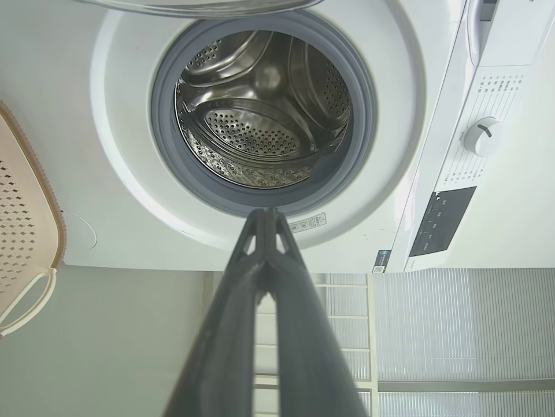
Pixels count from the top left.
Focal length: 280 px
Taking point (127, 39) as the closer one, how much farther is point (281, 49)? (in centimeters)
34.1
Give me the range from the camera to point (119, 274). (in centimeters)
90.0
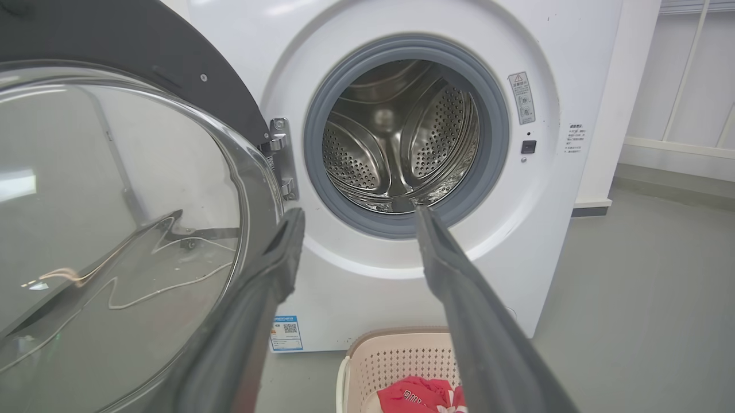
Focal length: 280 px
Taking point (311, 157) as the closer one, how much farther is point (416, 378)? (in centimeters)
9.6
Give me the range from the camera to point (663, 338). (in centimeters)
65.6
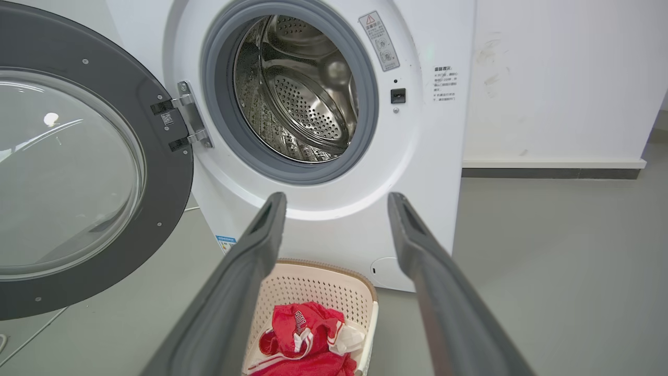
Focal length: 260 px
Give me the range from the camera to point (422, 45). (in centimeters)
34.1
